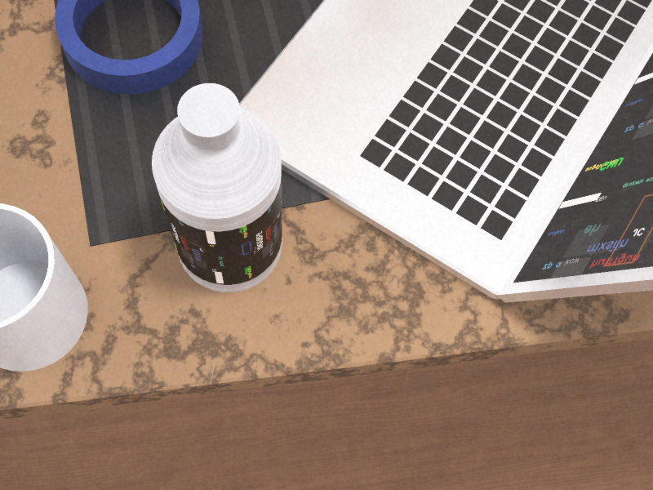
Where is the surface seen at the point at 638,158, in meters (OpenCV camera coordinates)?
(0.192, -0.053, 0.530)

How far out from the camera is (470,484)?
4.099 ft

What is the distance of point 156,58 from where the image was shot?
0.60 meters

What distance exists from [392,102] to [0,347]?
30.4 centimetres

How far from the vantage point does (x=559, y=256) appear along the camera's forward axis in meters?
0.53

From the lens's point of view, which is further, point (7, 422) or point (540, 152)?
point (7, 422)

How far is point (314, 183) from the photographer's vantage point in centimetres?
58.2

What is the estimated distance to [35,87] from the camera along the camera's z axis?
2.013ft

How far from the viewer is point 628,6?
645 millimetres

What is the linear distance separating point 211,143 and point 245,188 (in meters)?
0.04

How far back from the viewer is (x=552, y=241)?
54.6 centimetres

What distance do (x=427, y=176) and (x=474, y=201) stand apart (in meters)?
0.04

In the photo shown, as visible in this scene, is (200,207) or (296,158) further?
(296,158)

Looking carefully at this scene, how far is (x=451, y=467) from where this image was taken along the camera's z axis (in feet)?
4.13

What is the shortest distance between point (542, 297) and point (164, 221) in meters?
0.25

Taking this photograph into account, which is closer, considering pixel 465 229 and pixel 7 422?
pixel 465 229

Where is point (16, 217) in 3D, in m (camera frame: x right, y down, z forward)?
(-0.176, -0.016, 0.492)

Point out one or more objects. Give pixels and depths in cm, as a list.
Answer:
- bottle (220,189): 44.1 cm
